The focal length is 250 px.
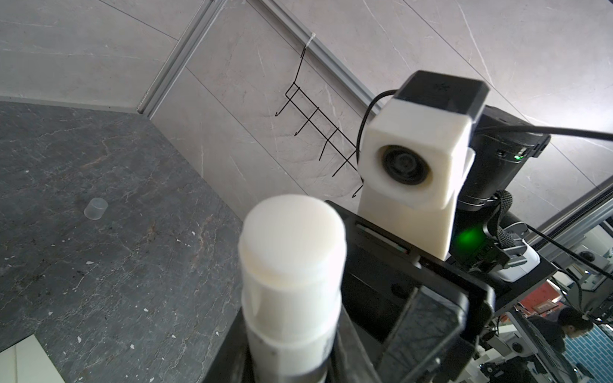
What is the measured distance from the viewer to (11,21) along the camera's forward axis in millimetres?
369

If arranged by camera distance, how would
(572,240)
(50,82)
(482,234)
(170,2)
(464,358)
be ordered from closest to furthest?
(464,358) < (482,234) < (50,82) < (170,2) < (572,240)

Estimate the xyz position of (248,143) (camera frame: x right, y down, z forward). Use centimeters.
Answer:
(-17.8, -13.8, 74.4)

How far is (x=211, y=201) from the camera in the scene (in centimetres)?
68.4

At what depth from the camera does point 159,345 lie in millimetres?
361

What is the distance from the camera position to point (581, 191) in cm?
62.0

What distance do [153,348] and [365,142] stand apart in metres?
0.41

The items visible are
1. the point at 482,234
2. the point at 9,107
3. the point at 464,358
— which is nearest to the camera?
the point at 464,358

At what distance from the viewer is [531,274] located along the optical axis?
0.38 meters

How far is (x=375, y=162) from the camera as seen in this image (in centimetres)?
11.0

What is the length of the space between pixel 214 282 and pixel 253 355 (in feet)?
1.62

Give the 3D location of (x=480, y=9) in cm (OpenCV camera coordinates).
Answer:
(39.8, -39.4, 57.7)

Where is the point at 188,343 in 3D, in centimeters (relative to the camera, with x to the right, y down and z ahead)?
(-18.5, 22.1, 39.4)

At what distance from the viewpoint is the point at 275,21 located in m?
0.66

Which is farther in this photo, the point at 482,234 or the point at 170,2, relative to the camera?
the point at 170,2

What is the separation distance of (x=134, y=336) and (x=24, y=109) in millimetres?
448

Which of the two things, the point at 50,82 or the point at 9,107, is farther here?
the point at 50,82

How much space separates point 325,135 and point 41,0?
0.62m

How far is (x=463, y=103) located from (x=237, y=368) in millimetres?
105

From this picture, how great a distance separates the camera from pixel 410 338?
4.28 inches

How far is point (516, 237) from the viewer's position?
0.769ft

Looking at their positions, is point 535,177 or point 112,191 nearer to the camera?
point 112,191

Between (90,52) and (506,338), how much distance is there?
128.2 cm
